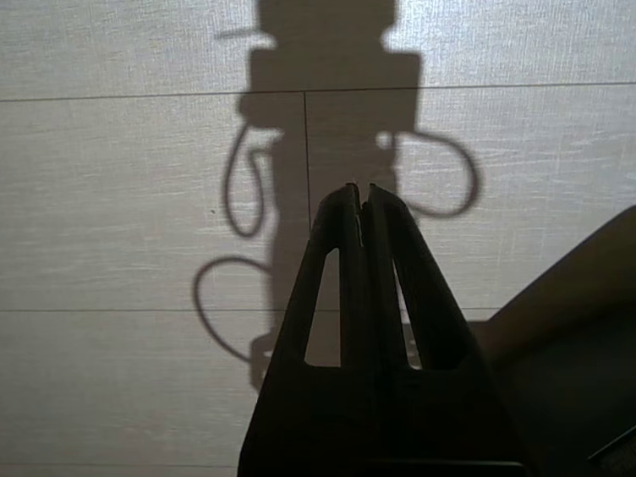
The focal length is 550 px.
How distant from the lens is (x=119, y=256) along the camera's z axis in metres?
0.496

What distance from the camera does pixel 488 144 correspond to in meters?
0.436

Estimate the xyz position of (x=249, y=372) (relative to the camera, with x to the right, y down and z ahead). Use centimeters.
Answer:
(-6.7, 13.2, 54.4)

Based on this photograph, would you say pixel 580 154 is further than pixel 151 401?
No

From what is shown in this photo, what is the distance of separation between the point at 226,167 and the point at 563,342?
0.333 meters

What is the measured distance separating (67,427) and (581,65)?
1.986 ft

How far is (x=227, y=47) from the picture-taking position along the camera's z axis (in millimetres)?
411

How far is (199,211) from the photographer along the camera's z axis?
471mm

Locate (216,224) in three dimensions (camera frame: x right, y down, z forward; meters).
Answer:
(-0.088, -0.012, 0.476)

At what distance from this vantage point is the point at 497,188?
45.1cm

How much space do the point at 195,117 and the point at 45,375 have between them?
1.068 feet

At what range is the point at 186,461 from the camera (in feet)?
1.979

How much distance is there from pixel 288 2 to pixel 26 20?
20.1 cm

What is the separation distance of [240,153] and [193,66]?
77 millimetres

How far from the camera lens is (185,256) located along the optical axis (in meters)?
0.492

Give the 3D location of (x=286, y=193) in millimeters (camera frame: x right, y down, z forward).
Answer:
(-26, -38, 460)

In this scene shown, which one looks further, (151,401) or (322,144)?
(151,401)

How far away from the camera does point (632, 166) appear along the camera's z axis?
439 mm

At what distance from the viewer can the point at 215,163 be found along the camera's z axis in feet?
1.483

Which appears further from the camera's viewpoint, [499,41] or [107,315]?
[107,315]

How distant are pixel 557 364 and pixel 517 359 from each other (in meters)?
0.048
